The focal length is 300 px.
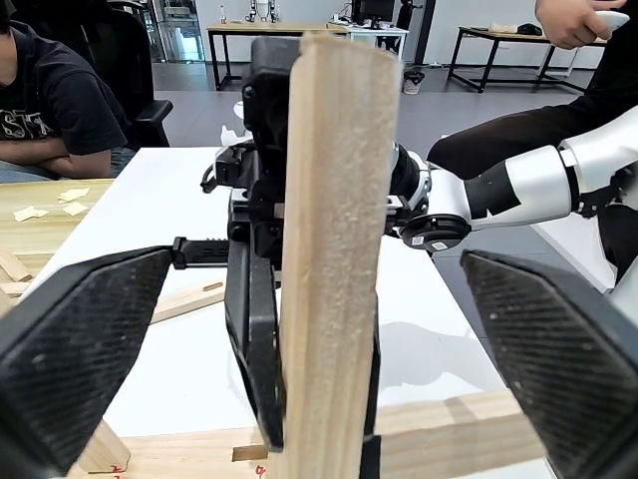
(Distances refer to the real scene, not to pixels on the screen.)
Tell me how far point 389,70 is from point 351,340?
0.065m

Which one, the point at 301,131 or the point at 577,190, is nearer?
the point at 301,131

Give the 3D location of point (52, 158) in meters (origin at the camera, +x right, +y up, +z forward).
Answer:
(-0.818, 0.275, 0.928)

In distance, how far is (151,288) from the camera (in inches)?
3.36

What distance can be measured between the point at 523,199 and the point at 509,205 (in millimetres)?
12

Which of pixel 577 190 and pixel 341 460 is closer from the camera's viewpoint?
pixel 341 460

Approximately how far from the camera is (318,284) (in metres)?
0.074

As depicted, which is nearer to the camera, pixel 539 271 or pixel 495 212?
pixel 539 271

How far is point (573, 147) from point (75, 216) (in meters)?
0.886

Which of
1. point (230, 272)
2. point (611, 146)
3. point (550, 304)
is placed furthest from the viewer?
point (611, 146)

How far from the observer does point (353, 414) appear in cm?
8.5

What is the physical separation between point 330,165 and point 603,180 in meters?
0.324

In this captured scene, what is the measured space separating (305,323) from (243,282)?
0.140ft

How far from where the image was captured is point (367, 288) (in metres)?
0.077

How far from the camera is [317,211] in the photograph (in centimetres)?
7.0

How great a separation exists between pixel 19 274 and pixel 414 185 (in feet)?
2.236

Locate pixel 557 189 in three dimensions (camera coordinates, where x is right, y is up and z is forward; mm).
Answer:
(224, 54, 282)

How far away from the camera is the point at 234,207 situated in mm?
133

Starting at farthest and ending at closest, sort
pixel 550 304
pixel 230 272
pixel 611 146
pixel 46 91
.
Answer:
pixel 46 91 → pixel 611 146 → pixel 230 272 → pixel 550 304

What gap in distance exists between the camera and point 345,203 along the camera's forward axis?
70 mm

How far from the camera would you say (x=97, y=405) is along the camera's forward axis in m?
0.066

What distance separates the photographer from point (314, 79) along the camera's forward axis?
6.3cm

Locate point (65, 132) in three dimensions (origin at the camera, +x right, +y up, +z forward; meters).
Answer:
(-0.735, 0.335, 0.877)
